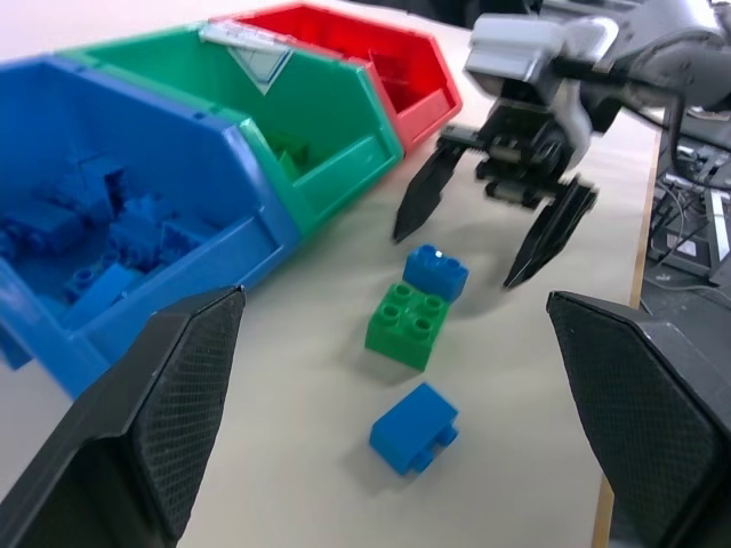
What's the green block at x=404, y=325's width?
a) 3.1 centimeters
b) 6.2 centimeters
a

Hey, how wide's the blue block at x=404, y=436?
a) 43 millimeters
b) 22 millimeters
b

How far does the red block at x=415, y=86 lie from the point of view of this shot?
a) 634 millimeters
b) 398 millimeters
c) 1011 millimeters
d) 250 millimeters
b

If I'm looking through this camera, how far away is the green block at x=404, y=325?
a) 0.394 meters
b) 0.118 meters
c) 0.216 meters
c

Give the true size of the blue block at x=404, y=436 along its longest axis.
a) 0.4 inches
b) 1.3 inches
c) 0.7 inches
b

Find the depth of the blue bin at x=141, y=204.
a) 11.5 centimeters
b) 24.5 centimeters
b

